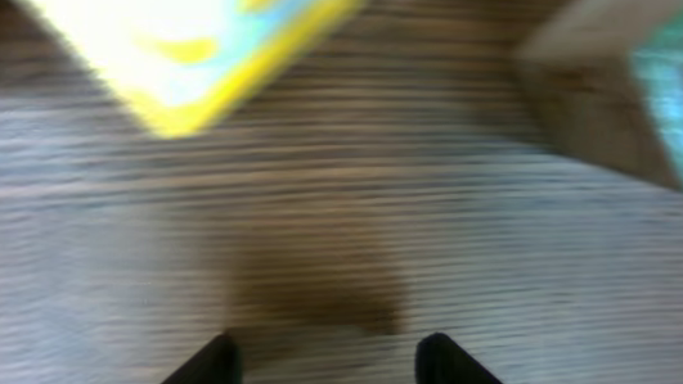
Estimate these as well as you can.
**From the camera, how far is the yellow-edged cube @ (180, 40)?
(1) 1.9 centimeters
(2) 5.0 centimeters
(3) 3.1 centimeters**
2

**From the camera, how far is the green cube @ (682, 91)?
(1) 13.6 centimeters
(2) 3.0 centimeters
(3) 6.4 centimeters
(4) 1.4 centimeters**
3

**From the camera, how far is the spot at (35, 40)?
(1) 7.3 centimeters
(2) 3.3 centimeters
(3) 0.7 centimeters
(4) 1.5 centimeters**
1

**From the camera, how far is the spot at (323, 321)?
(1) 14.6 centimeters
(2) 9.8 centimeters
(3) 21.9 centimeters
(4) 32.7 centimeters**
2

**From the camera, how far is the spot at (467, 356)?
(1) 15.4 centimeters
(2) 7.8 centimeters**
2

